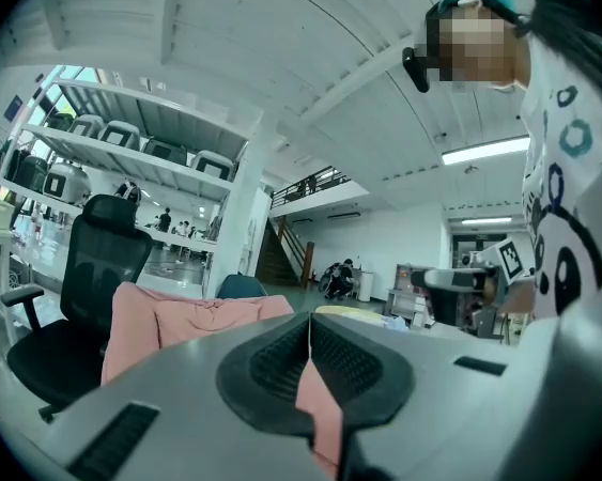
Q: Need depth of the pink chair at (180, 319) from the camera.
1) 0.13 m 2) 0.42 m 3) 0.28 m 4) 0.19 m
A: 2
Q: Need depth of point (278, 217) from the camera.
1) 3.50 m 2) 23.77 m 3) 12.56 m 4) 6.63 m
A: 4
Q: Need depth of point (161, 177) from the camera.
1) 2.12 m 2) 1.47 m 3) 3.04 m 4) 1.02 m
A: 4
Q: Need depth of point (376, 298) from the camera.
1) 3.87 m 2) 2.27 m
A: 1
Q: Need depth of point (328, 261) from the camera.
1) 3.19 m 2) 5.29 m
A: 2
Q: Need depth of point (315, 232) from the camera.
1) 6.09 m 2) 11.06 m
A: 1
